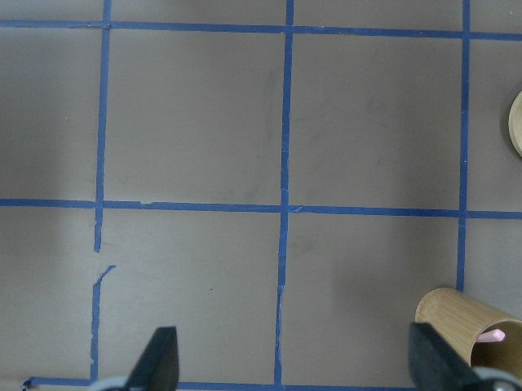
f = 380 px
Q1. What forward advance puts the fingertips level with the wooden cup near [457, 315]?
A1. Around 25.1 centimetres to go.

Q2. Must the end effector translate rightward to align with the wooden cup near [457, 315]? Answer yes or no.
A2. Yes.

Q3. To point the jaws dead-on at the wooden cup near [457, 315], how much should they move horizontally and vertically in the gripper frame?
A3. Go 20.5 centimetres right and 10.0 centimetres down.

